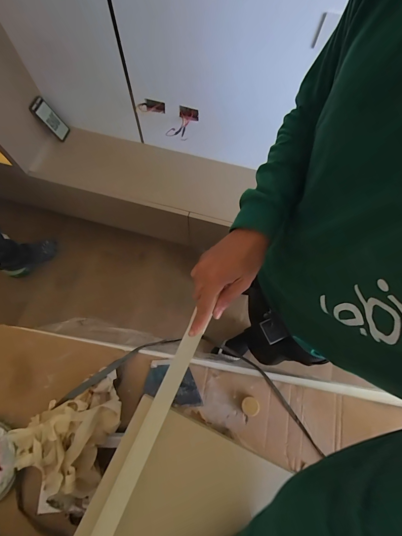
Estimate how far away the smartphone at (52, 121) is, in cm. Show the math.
Edge pixels: (32, 101), (67, 136)
True size across the line of sight ≈ 20.4 cm
Size in the image = sqrt((67 - 32)^2 + (136 - 101)^2) = 49 px
Focal length ≈ 270 px
Distance = focal length * true size / size in the image = 270 * 20.4 / 49 = 112.4 cm
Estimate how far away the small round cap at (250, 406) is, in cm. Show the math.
Edge pixels: (250, 396), (250, 417)
True size across the line of sight ≈ 4.6 cm
Size in the image = 417 - 396 = 21 px
Distance = focal length * true size / size in the image = 270 * 4.6 / 21 = 59.1 cm
